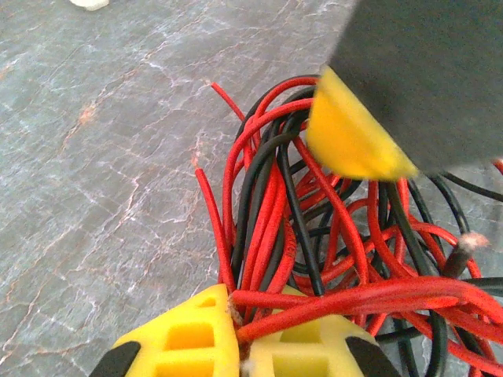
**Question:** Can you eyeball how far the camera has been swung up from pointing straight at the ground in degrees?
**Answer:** 32

